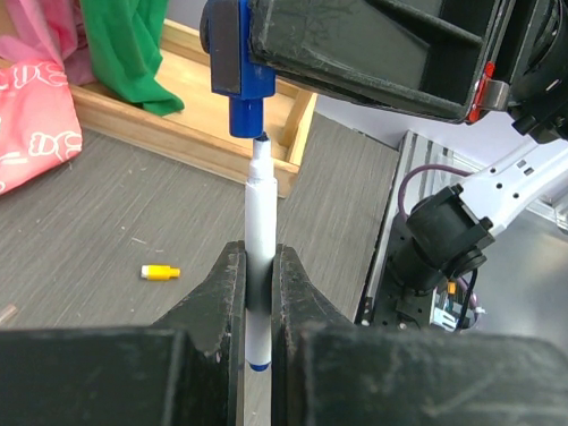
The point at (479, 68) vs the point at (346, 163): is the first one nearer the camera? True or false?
true
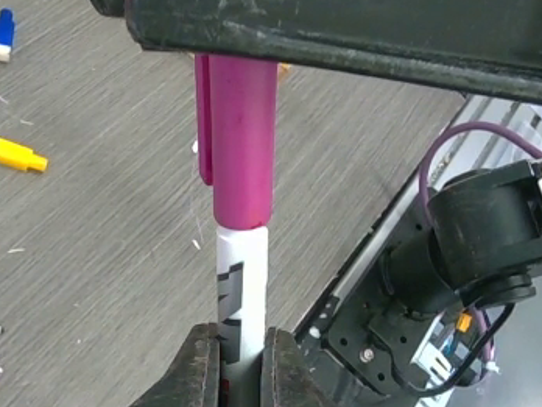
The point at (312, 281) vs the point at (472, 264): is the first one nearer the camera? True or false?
false
